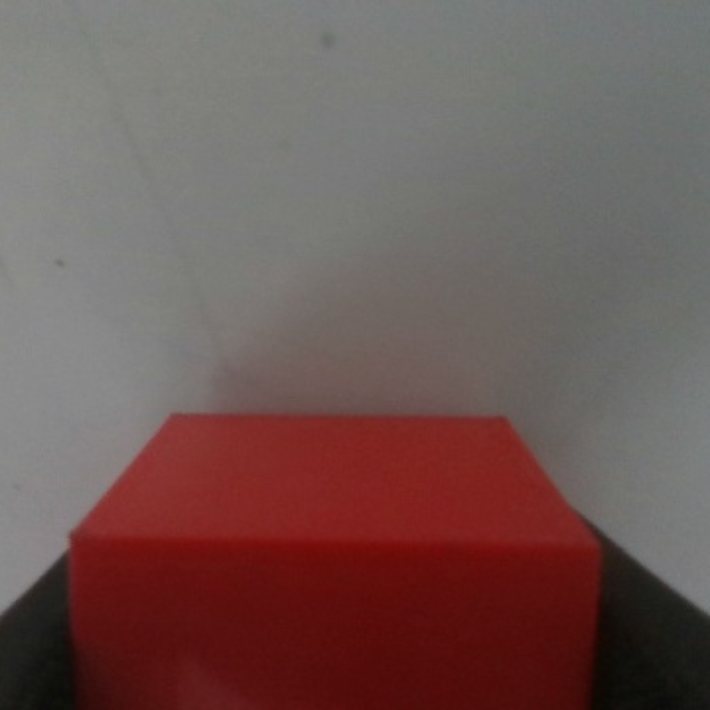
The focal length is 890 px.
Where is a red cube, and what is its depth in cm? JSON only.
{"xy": [334, 563], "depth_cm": 9.2}
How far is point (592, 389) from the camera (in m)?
0.143
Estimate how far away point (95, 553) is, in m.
0.093
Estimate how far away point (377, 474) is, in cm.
11.5
